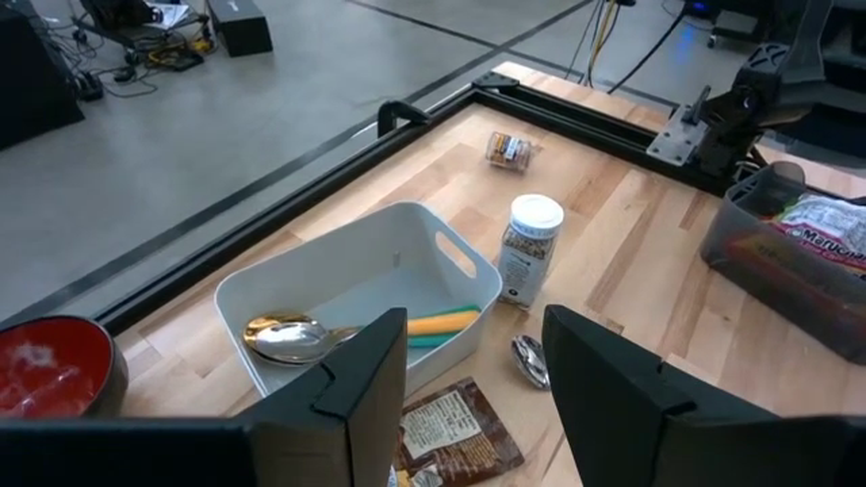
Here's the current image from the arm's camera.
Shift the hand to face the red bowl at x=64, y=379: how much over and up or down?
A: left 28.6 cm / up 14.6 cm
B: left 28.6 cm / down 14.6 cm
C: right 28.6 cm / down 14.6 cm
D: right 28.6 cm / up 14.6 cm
B
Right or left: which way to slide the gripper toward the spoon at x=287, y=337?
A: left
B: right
A
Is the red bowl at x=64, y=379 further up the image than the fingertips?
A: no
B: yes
A
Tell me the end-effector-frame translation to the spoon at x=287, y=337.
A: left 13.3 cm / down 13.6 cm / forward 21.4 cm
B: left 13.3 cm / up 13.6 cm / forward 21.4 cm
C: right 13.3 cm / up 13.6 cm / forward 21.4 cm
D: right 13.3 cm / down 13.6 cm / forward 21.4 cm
A
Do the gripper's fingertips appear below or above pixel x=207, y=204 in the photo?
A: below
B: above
A
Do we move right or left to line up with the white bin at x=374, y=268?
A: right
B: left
B
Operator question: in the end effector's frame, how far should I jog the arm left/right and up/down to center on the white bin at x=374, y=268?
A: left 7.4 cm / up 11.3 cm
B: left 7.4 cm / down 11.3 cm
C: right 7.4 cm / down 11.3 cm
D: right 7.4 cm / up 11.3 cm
B
